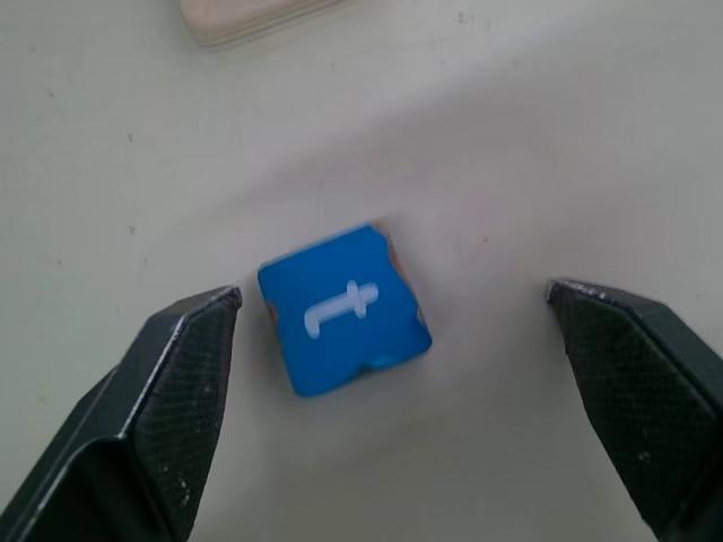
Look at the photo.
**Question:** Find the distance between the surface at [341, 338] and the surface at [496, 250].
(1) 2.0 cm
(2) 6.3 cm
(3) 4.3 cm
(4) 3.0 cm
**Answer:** 3

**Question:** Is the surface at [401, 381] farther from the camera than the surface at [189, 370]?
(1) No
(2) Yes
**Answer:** 2

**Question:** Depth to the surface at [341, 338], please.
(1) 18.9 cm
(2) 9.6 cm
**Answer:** 2

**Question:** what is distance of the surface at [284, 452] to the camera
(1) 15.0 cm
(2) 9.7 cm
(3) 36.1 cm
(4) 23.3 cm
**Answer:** 2

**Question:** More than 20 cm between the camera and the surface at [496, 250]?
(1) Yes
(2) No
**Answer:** 2

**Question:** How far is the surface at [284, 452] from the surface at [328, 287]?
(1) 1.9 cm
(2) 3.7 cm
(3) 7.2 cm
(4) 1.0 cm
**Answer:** 2

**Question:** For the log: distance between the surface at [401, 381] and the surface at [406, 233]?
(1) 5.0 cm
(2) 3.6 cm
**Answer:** 2

